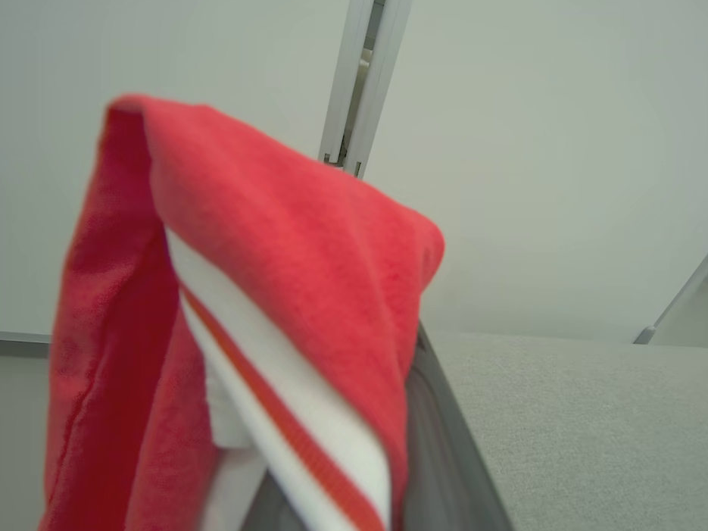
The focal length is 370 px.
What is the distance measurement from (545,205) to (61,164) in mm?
842

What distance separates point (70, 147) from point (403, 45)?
50.9 centimetres

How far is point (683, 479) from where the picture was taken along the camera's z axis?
0.36 metres

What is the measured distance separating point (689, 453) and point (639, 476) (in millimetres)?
102

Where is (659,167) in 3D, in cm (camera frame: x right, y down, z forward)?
(64.2, -20.7, 74.8)

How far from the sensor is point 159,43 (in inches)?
19.39

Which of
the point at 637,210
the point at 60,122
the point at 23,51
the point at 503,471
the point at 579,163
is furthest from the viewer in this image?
the point at 637,210

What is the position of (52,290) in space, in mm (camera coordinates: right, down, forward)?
(-511, 43, 633)

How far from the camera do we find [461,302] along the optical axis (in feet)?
2.73

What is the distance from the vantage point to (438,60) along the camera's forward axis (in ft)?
1.87

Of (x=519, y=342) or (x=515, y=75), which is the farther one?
(x=515, y=75)

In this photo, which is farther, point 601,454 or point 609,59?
point 609,59

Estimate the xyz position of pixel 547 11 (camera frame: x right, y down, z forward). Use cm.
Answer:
(30.4, -39.9, 56.2)

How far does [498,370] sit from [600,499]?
16.0cm

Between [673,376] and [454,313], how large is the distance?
0.40m

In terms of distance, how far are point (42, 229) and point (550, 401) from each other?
76.0 cm

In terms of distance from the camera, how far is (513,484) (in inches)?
12.56

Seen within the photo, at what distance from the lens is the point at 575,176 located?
722mm

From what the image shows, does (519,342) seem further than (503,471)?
Yes

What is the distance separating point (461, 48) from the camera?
1.863ft

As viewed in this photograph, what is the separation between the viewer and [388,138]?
2.032 feet

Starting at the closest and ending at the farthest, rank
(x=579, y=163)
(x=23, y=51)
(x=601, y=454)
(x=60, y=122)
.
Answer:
(x=601, y=454) < (x=23, y=51) < (x=60, y=122) < (x=579, y=163)

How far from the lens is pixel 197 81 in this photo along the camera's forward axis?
1.721 ft
